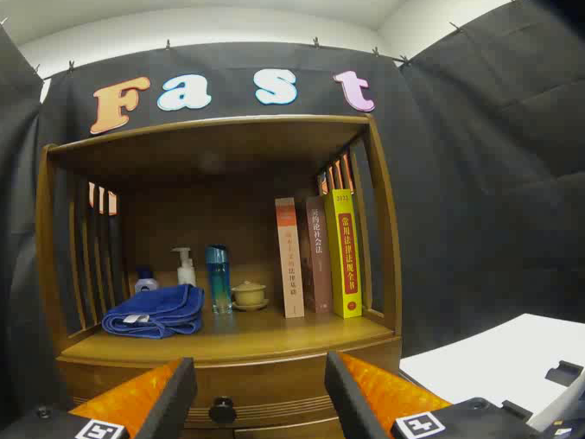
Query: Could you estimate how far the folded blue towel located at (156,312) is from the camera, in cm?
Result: 46.2 cm.
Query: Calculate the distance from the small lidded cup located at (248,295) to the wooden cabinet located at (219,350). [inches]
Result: 10.5 in.
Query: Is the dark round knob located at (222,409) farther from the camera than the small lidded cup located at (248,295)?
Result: No.
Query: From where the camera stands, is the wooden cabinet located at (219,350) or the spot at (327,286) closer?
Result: The wooden cabinet located at (219,350).
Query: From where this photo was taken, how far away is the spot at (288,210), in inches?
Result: 24.0 in.
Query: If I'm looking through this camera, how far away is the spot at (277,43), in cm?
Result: 137.2 cm.
